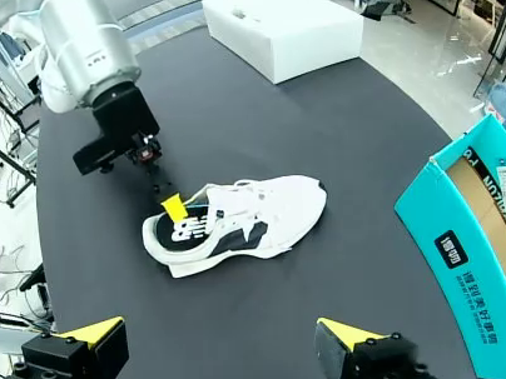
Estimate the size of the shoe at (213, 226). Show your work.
Real size ≈ 28.5 cm
Opposite edges: (143, 242), (325, 202)
Size in the image = √((325 − 143)² + (242 − 202)²) = 186 px
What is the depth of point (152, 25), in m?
0.93
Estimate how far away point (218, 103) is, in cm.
56.6
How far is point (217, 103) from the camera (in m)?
0.57
